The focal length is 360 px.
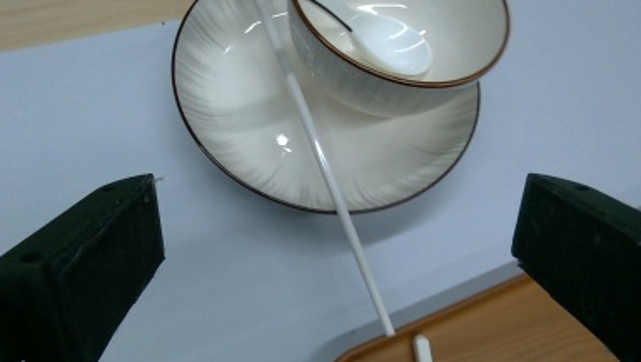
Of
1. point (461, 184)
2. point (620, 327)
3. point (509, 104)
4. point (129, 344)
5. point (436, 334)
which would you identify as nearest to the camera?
point (620, 327)

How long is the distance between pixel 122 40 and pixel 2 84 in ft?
0.240

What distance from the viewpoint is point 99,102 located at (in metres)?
0.217

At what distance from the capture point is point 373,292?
0.621 ft

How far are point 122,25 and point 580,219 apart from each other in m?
0.297

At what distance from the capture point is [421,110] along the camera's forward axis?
19.0 centimetres

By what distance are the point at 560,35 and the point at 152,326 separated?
34.9 cm

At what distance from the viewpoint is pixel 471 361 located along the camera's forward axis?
0.191 m

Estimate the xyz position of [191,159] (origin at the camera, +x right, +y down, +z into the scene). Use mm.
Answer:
(-76, -13, 212)

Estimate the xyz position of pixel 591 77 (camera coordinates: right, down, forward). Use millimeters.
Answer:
(206, -78, 278)

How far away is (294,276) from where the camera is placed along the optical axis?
19.5cm

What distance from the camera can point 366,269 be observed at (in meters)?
0.193

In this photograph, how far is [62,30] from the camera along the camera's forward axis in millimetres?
252

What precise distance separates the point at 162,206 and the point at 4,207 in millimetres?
82

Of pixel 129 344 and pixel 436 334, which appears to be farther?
pixel 436 334

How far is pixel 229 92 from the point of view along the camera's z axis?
8.74 inches

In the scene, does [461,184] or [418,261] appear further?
[461,184]

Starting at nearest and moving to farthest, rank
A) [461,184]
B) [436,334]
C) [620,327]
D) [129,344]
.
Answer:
[620,327]
[129,344]
[436,334]
[461,184]

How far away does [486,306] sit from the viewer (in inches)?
7.95

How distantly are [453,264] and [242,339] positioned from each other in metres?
0.124

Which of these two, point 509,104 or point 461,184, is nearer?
point 461,184

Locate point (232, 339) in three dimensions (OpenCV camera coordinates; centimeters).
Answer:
(-4.4, 8.0, 18.0)

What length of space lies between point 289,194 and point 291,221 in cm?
2.0
